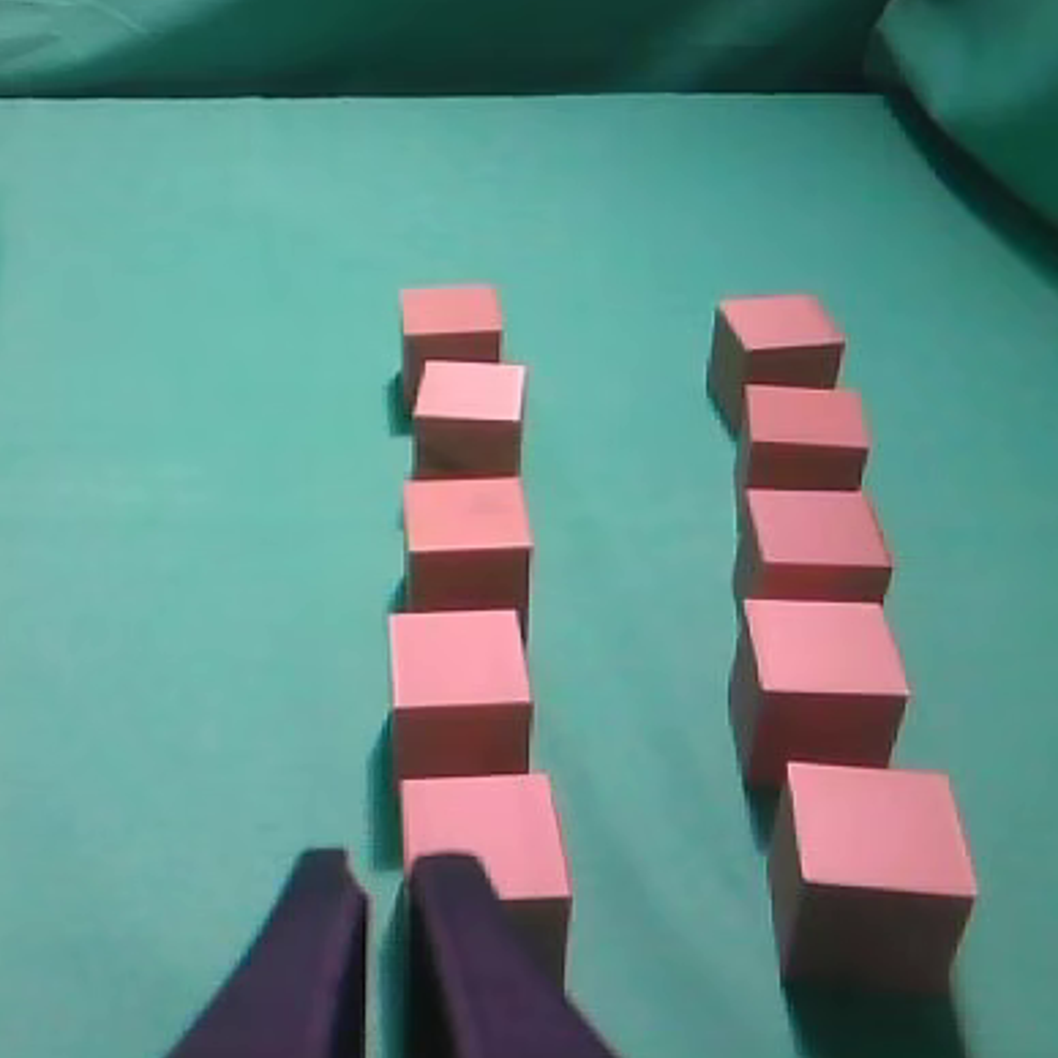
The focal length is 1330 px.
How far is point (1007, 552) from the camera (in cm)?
34.4
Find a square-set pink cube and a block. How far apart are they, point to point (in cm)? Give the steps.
Square-set pink cube: pixel (500, 819), depth ~ 24.3 cm
Block: pixel (868, 852), depth ~ 23.6 cm
Difference in the image plane ~ 6.4 cm
Depth difference = 24.3 - 23.6 = 0.7 cm
Total distance = sqrt(difference in the image plane**2 + depth difference**2) = sqrt(6.4**2 + 0.7**2) = 6.4 cm
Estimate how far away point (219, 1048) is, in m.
0.08
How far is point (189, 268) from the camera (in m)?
0.48
